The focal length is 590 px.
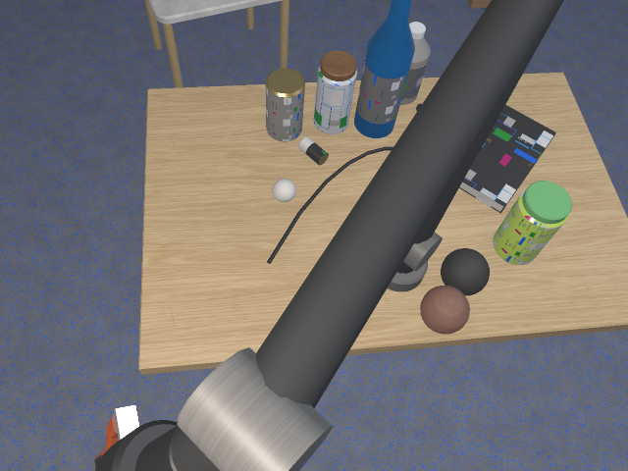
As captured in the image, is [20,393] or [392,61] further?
[20,393]

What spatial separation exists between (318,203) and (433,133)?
60.9cm

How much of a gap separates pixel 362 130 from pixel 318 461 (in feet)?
3.110

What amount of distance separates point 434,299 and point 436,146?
494 mm

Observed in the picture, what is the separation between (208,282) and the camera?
91.9 centimetres

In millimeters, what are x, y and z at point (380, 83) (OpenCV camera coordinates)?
(109, -249, 967)

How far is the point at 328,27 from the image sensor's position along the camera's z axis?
7.972ft

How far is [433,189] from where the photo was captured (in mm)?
392

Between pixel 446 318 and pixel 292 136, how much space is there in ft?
1.410

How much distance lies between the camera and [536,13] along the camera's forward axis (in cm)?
44.8

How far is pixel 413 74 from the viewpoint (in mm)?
1061

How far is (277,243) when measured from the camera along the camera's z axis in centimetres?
96.1

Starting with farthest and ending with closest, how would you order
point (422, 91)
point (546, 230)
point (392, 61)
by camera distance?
point (422, 91) → point (392, 61) → point (546, 230)

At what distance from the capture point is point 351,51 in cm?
237.0

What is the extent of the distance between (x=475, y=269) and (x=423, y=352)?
0.929 meters

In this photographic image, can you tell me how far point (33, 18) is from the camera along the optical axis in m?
2.352

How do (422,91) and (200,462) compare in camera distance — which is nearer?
(200,462)

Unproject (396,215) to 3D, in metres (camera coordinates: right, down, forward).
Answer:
(0.053, -0.013, 0.377)

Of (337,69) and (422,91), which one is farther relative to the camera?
(422,91)

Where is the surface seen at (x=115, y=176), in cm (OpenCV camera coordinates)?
(-67.5, -20.2, 200.0)

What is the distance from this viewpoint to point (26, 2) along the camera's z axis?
7.854ft

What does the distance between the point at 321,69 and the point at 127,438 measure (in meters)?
0.691

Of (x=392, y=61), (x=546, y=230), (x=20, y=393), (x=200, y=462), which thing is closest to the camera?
(x=200, y=462)
